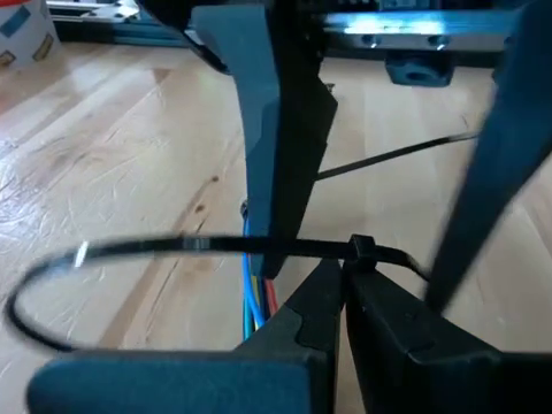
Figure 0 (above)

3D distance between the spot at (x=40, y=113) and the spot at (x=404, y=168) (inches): 10
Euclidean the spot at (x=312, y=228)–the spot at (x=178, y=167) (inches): 4
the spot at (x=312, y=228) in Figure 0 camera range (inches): 7
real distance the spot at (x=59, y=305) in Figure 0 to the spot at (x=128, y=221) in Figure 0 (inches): 2
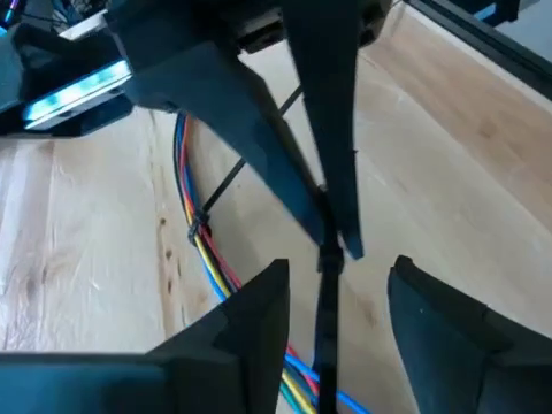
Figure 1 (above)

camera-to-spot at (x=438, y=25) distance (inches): 10
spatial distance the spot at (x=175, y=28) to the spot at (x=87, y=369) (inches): 3
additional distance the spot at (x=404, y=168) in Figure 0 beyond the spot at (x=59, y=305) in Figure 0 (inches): 3
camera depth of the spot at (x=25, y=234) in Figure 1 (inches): 11
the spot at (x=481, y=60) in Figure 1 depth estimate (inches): 9
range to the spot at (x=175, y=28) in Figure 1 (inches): 4
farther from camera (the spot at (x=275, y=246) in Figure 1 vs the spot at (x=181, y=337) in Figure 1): spot at (x=275, y=246) in Figure 1
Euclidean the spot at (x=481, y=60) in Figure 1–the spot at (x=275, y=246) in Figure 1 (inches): 7
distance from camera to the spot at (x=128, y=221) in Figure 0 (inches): 8
